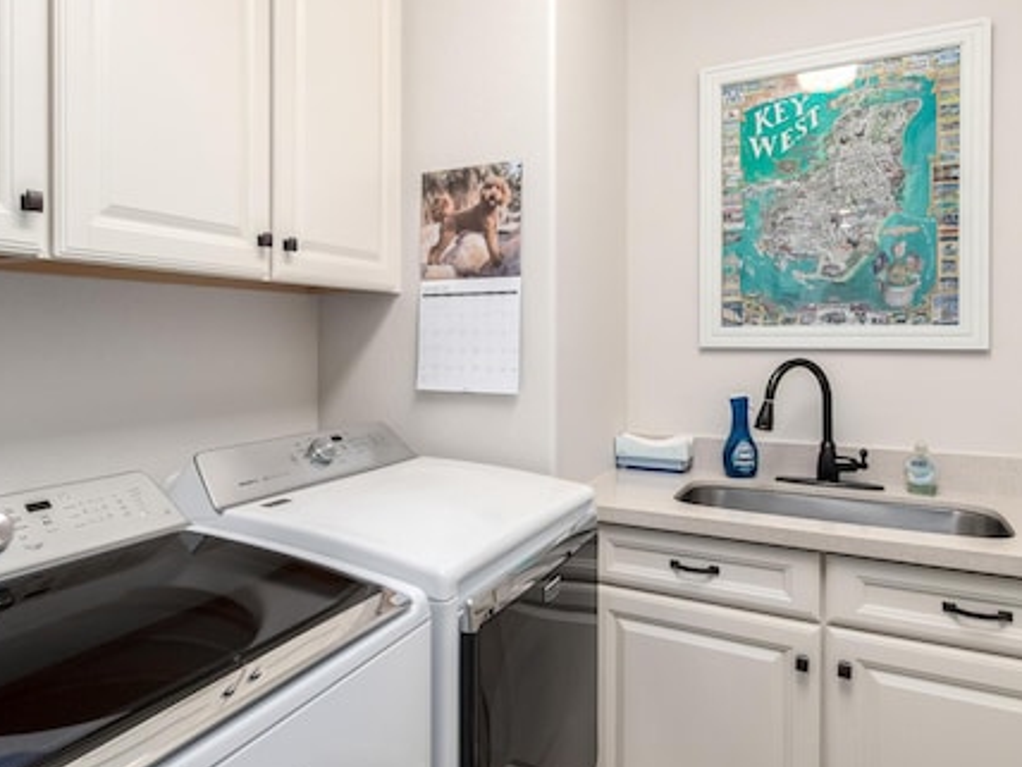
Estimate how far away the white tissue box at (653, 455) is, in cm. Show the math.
Edges: (614, 451), (693, 454)
Physical size ~ 23.0 cm
Size in the image = sqrt((693 - 614)**2 + (454 - 451)**2) = 79 px
Focal length ~ 700 px
Depth = focal length * physical size / size in the image = 700 * 23.0 / 79 = 203.8 cm
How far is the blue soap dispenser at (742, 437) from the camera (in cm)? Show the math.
Edges: (740, 394), (739, 479)
Physical size ~ 23.8 cm
Size in the image = sqrt((740 - 739)**2 + (479 - 394)**2) = 85 px
Depth = focal length * physical size / size in the image = 700 * 23.8 / 85 = 196.0 cm
